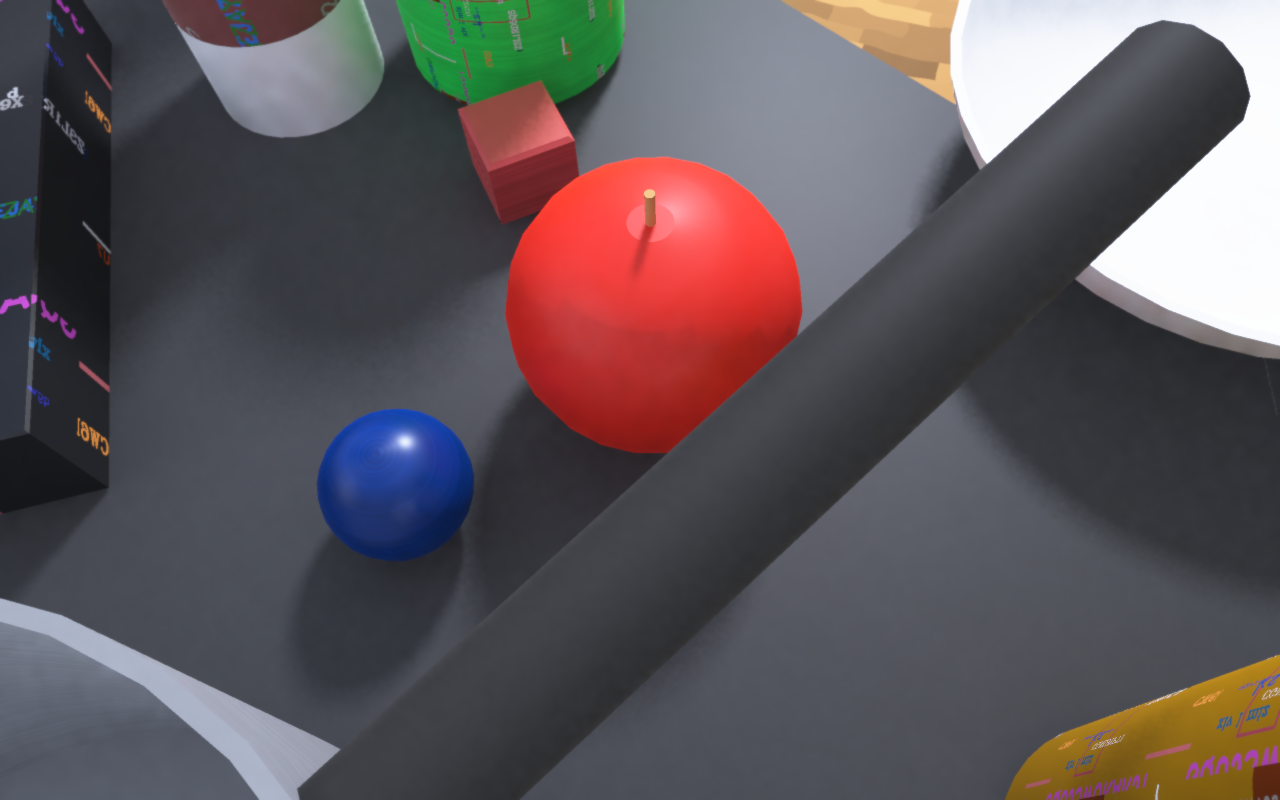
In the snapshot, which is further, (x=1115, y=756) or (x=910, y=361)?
(x=1115, y=756)

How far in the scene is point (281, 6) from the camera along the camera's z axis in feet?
0.93

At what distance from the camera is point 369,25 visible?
324mm

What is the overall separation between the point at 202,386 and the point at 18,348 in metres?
0.05

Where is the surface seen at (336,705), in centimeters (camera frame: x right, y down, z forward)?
(-7.8, 7.8, 23.6)

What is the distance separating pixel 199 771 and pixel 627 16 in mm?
285

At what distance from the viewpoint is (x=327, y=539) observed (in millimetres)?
257

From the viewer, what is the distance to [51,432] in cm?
24.3

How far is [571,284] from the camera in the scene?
0.700 ft

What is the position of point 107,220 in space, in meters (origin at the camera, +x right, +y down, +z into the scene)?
(-0.178, -0.060, 0.308)

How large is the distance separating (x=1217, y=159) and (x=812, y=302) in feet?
0.48

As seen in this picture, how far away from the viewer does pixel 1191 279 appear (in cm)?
28.2

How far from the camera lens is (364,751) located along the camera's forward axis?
0.401 feet

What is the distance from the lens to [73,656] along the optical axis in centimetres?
15.5

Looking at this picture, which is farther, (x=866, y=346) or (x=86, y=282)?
(x=86, y=282)

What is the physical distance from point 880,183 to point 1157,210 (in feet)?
0.28
